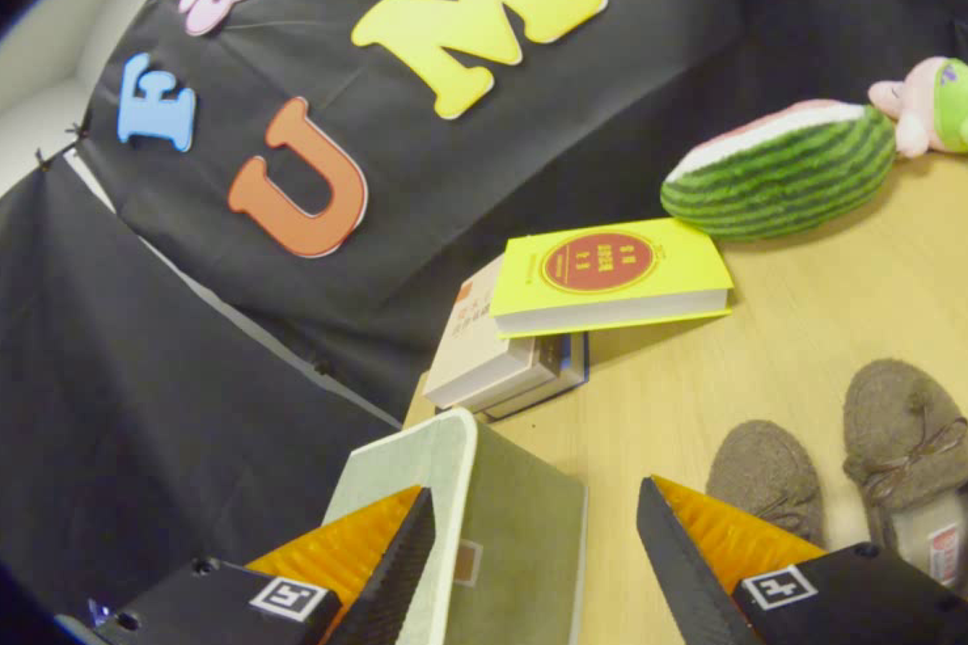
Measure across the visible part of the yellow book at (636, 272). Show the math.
Actual size ≈ 26.1 cm
Endpoints: (495, 288), (723, 263)
Size in the image = √((723 - 495)² + (288 - 263)²) = 229 px
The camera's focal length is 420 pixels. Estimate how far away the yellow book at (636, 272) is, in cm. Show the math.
Depth = focal length × actual size / size in the image = 420 × 26.1 / 229 = 47.9 cm
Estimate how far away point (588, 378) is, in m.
0.51
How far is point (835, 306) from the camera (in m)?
0.32
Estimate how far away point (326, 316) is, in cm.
91.7
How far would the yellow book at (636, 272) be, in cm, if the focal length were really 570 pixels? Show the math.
Depth = focal length × actual size / size in the image = 570 × 26.1 / 229 = 65.0 cm
